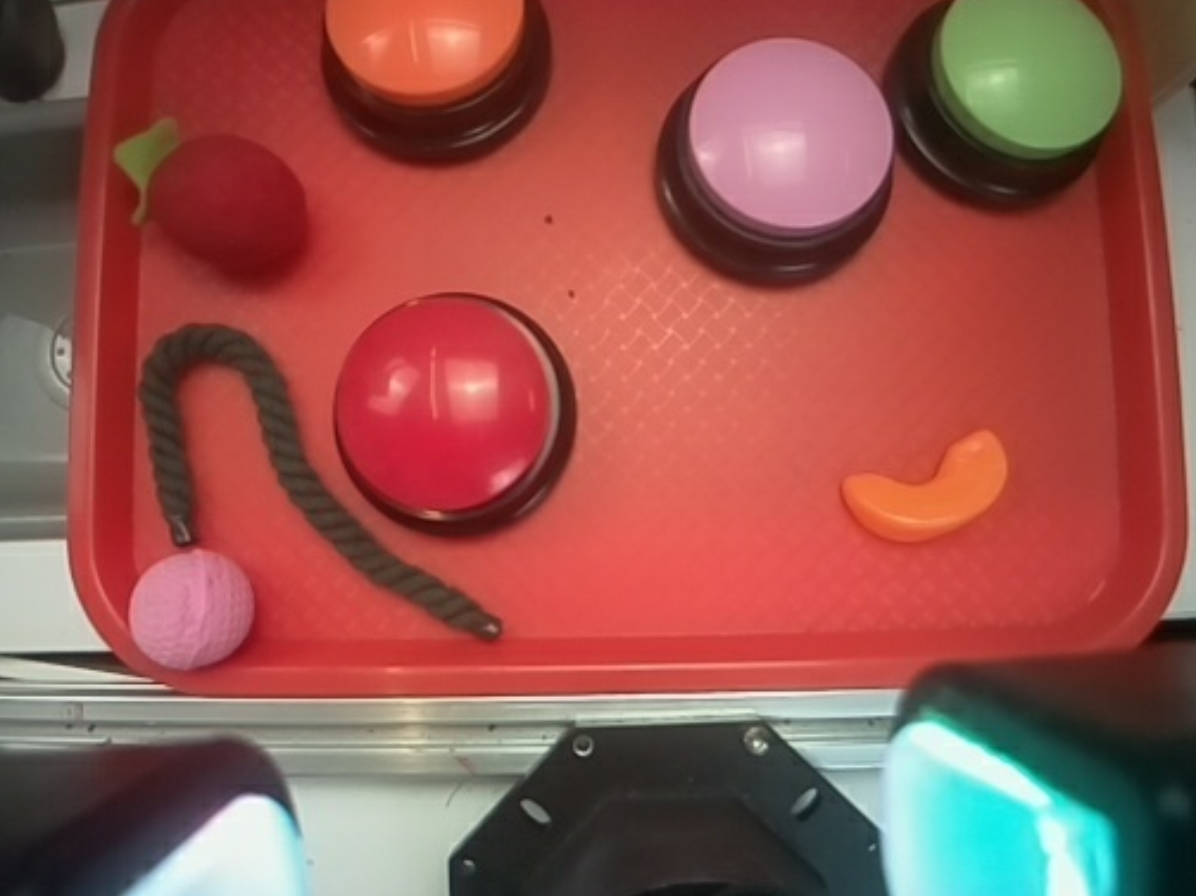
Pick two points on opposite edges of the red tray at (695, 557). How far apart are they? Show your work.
Physical span ≈ 40.8 cm
Opposite edges: (79, 312), (1171, 312)
Apparent span = 1171 - 79 = 1092 px
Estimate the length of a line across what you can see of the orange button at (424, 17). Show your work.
Physical span ≈ 6.9 cm
Opposite edges: (326, 17), (521, 17)
Apparent span = 521 - 326 = 195 px
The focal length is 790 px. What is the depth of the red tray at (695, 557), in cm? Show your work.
Distance = focal length * physical span / apparent span = 790 * 40.8 / 1092 = 29.5 cm
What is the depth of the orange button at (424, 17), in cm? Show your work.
Distance = focal length * physical span / apparent span = 790 * 6.9 / 195 = 28.0 cm
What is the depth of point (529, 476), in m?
0.270
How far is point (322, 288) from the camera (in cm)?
29.2
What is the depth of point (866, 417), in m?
0.294
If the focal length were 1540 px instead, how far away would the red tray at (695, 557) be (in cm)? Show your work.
Distance = focal length * physical span / apparent span = 1540 * 40.8 / 1092 = 57.5 cm
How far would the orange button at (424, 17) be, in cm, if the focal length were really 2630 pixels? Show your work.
Distance = focal length * physical span / apparent span = 2630 * 6.9 / 195 = 93.1 cm
